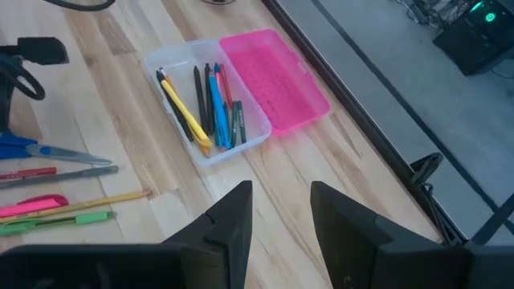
Seen from the wrist camera, the yellow marker located at (204, 141) is offset from the fingertips by 0.092m left.
The approach depth from the fingertips to the pink highlighter is about 0.176m.
You point straight at the pink highlighter after moving 0.274m left and 0.121m down.
Lining the jaws up with the green pen located at (13, 228) requires a translation of 0.296m left and 0.141m down.
Along the tool axis, the green pen located at (13, 228) sits beyond the tool tip by 0.155m.
